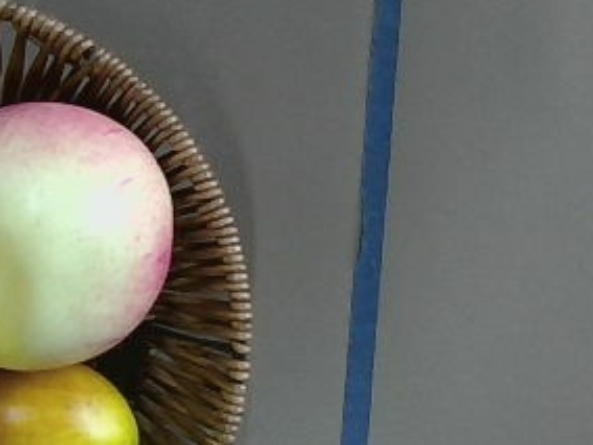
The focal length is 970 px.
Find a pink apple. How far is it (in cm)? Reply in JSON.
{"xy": [53, 197], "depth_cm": 27.6}
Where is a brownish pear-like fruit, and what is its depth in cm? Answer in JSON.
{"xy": [44, 437], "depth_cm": 29.9}
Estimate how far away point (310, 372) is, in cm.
35.7
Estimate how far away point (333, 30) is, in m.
0.355
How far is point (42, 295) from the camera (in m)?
0.276
